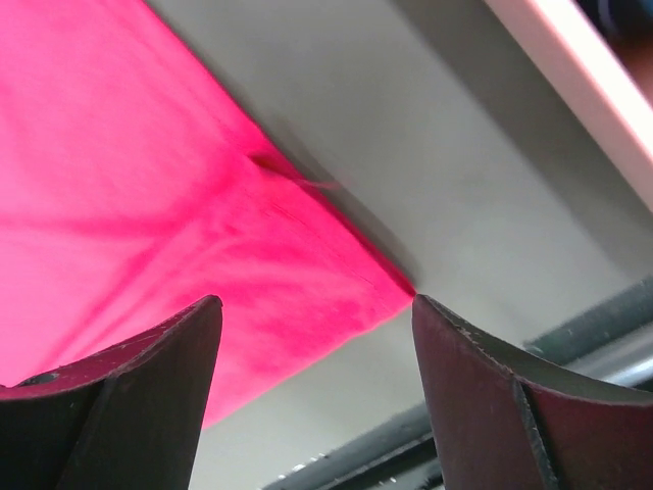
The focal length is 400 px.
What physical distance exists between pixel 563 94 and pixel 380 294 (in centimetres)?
11.5

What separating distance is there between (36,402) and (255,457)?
260mm

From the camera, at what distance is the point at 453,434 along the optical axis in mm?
103

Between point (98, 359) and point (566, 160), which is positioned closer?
point (98, 359)

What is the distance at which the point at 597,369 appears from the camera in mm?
192

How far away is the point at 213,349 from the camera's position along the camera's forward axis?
0.136m

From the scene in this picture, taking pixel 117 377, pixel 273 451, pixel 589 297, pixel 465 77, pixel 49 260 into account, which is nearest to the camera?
pixel 117 377

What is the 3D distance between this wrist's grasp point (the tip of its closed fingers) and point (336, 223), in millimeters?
53

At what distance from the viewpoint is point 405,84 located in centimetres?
16.4

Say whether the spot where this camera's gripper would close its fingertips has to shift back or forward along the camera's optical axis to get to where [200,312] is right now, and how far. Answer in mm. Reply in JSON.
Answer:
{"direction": "back", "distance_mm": 27}

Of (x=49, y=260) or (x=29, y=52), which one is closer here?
(x=29, y=52)

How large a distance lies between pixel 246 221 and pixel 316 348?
0.083 metres

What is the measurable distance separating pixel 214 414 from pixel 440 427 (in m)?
0.196

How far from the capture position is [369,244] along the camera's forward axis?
0.640 ft

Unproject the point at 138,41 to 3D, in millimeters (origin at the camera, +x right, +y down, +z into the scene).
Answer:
(-83, -92, 175)

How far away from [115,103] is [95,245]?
0.081m

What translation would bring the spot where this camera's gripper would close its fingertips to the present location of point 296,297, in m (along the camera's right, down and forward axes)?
(-0.012, 0.006, 0.065)

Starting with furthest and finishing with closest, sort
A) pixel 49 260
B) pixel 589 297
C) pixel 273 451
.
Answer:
1. pixel 273 451
2. pixel 49 260
3. pixel 589 297

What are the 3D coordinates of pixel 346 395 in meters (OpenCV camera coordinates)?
(0.012, 0.088, 0.238)

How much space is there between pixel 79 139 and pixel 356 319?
0.168m

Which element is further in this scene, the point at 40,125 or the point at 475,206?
the point at 40,125

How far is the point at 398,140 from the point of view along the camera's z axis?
0.173 meters

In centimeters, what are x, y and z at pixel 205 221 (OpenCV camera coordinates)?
(-6.1, -1.4, 20.3)

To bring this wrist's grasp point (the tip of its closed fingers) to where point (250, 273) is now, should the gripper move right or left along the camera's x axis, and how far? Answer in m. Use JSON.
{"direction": "left", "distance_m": 0.037}

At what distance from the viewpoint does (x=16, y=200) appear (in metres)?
0.219

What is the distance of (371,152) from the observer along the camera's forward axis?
7.00 inches

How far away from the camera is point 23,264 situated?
239mm
